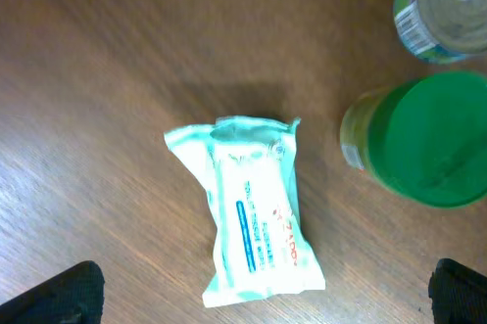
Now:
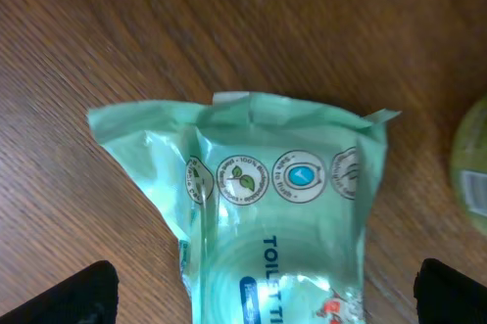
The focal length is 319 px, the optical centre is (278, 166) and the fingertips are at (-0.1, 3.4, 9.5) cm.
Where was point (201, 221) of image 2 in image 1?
[216, 179]
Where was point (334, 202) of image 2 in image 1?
[272, 164]
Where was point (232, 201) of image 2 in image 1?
[228, 169]
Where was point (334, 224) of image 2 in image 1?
[273, 174]
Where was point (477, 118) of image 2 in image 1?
[346, 116]
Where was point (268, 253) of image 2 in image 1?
[246, 189]
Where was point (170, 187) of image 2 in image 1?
[201, 165]
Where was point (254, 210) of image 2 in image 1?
[238, 172]
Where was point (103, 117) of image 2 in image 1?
[170, 136]
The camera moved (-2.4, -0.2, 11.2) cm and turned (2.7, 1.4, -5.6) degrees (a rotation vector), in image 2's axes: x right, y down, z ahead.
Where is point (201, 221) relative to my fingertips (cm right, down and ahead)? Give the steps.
In image 1: (216, 179)
Lens distortion: small
Corrected for the turn = (216, 179) rotated by (-2.7, -1.4, 5.6) degrees = (206, 188)
Disparity in y = 188 - 221 = -33 px
Pixels from centre = 188 - 166 = 22 px
Depth = (focal length × move down - pixels from centre × move ahead) / disparity = (319 × (-0.2) - 22 × 11.2) / (-33) = (-63.8 - 246.4) / (-33) = -310.2 / (-33) = 9.4 cm
Right of the camera = (x - centre x) × depth / focal length = (201 - 278) × 9.4 / 319 = -2.3 cm
Down from the camera = (y - centre y) × depth / focal length = (221 - 166) × 9.4 / 319 = 1.6 cm
Offset = (right, down, depth) - fingertips = (-2.3, 1.6, 9.4) - (-0.1, 3.4, 9.5) = (-2.2, -1.8, -0.1) cm
Between the fingers? maybe
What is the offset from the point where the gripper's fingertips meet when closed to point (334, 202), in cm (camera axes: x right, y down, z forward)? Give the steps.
In image 1: (272, 164)
Lens distortion: small
Corrected for the turn = (272, 164) rotated by (-2.7, -1.4, 5.6) degrees = (264, 178)
Disparity in x = 264 - 334 = -70 px
Pixels from centre = 264 - 278 = -14 px
Depth = (focal length × move right - pixels from centre × move ahead) / disparity = (319 × (-2.4) - (-14) × 11.2) / (-70) = (-765.6 - (-156.8)) / (-70) = -608.8 / (-70) = 8.7 cm
Right of the camera = (x - centre x) × depth / focal length = (334 - 278) × 8.7 / 319 = 1.5 cm
Down from the camera = (y - centre y) × depth / focal length = (202 - 166) × 8.7 / 319 = 1.0 cm
Offset = (right, down, depth) - fingertips = (1.5, 1.0, 8.7) - (-0.1, 3.4, 9.5) = (1.6, -2.4, -0.8) cm
Between the fingers? no
